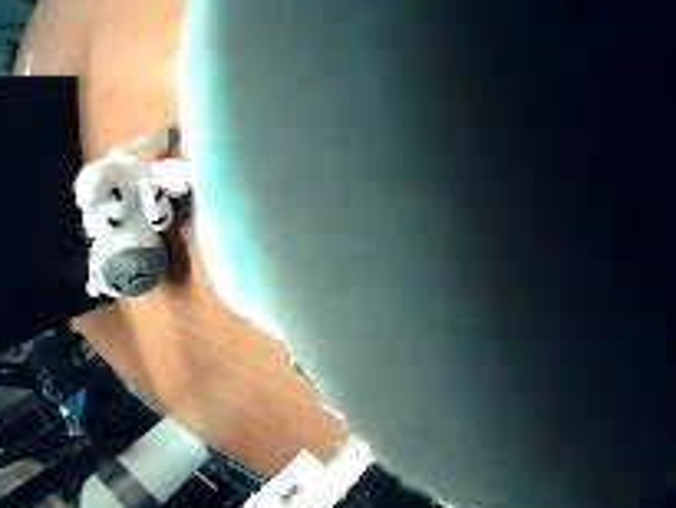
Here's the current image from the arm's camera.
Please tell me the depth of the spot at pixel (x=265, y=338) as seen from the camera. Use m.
About 0.138 meters from the camera.

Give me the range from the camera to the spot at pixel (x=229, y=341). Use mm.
Around 149 millimeters.

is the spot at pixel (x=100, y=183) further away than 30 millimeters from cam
yes

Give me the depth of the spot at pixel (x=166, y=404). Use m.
Its depth is about 0.235 meters.

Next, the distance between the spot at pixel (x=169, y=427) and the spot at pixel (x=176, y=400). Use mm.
It comes to 122 millimeters.

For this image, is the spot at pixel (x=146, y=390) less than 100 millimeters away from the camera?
no

